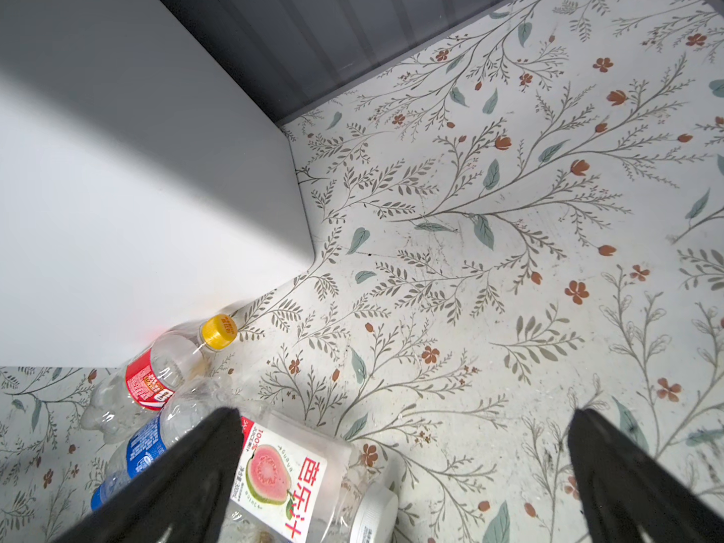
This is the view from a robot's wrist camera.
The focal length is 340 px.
> Along the approach axis only, how far from the fingertips to the bin @ column 96, row 199?
approx. 12.9 centimetres
> Tell me the sideways distance I'd have to cover to line up with the bin @ column 96, row 199.
18.1 centimetres left
> For alignment with the bin @ column 96, row 199, how much vertical motion in the tool frame does the gripper need?
1.3 centimetres up
